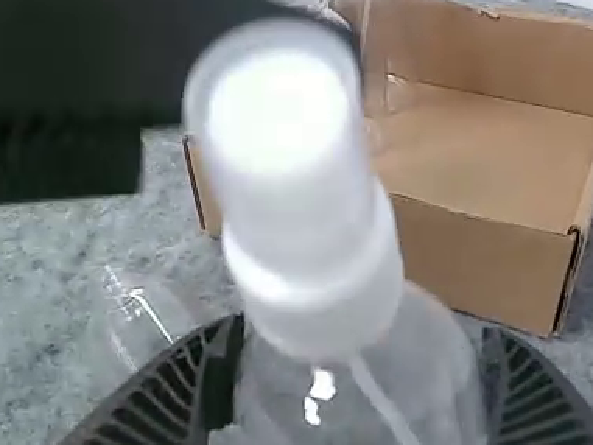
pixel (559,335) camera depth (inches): 10
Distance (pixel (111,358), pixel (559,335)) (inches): 6
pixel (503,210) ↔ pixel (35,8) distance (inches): 10
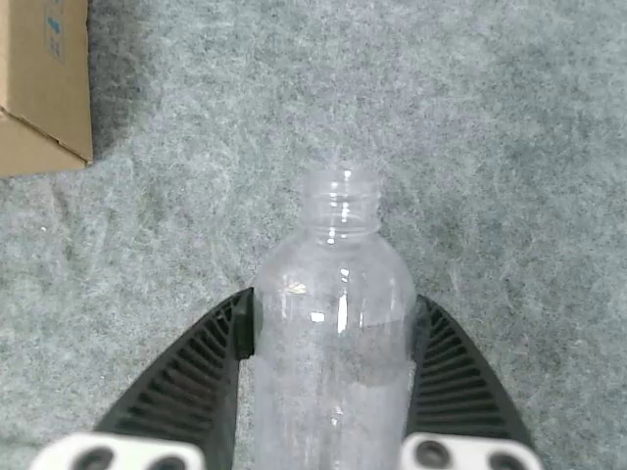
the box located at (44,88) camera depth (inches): 6
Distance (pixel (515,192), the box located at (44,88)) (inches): 7
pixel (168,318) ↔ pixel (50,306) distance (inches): 2
